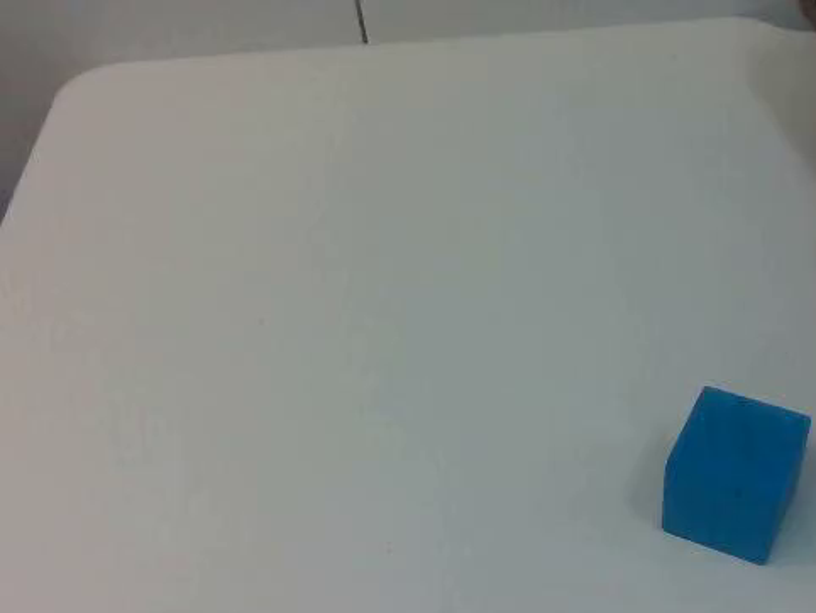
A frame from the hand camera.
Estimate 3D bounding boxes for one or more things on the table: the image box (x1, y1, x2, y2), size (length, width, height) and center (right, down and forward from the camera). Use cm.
1. blue cube: [662, 388, 811, 564]; [5.1, 5.0, 5.0]; [14.3, 7.6, 43.4] cm

